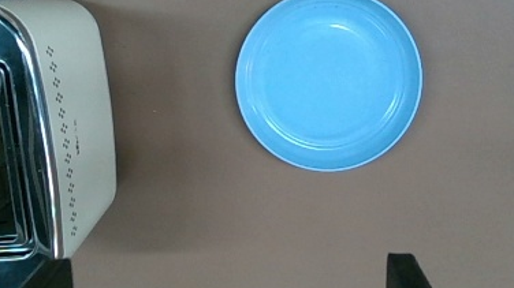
> Relative to the gripper, how far over to the left or right is the toaster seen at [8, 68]? (Unit: centimeters)
Left: 18.8 centimetres.
> What would it take, sideways and vertically, for the arm to point at the blue plate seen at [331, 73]? (Unit: centimeters)
Right: 8.0 centimetres / up: 2.1 centimetres.
> Tell me how far into the scene the blue plate sits, measured from the camera. (Unit: centimeters)
58.0 centimetres.
